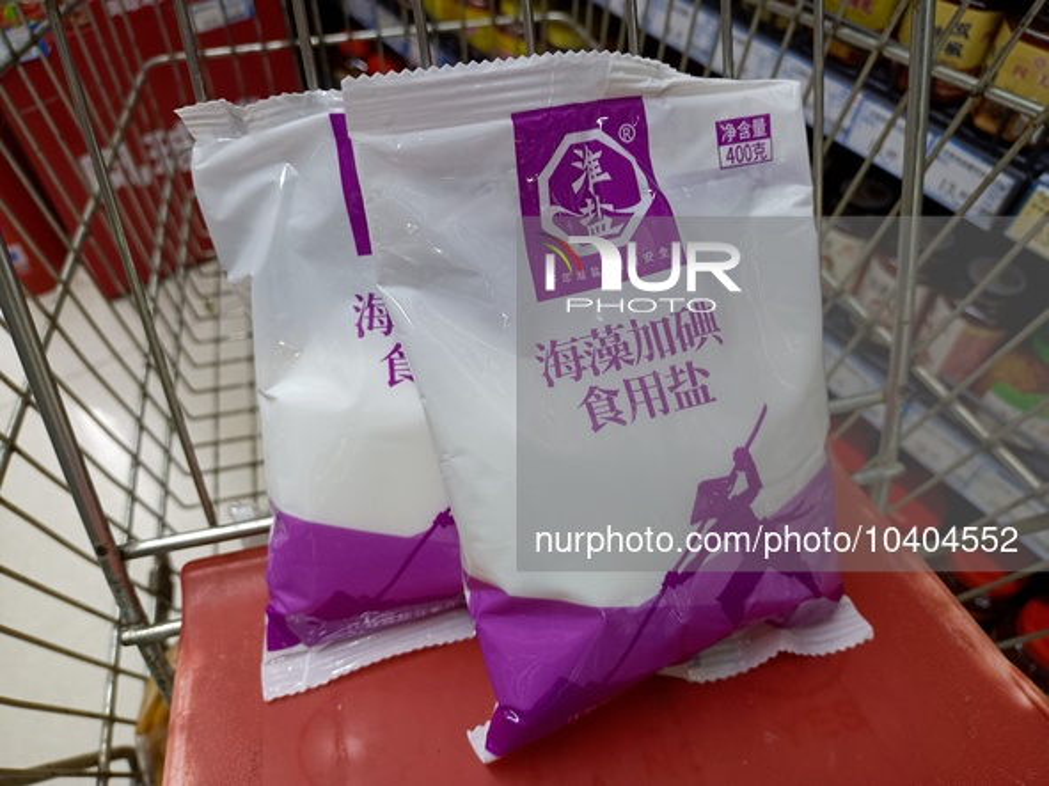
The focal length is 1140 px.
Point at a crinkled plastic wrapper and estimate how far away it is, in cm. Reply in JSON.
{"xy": [609, 368], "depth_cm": 33.8}
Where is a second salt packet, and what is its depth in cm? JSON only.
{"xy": [325, 396], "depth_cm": 35.6}
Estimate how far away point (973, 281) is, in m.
0.508
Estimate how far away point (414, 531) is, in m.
0.361
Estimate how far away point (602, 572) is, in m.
0.333
